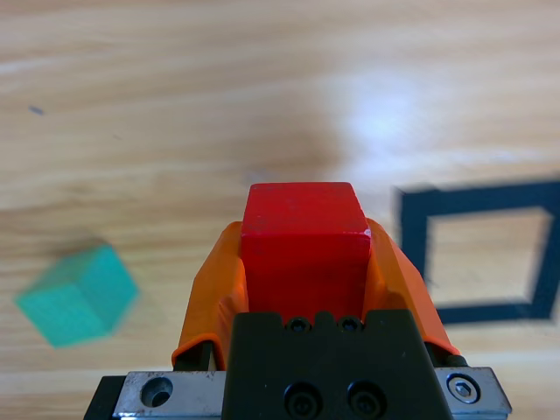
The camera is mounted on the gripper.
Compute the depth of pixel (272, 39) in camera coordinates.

approx. 6.3 in

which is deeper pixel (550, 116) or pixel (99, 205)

pixel (99, 205)

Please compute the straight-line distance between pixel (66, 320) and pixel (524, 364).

approx. 11.7 in

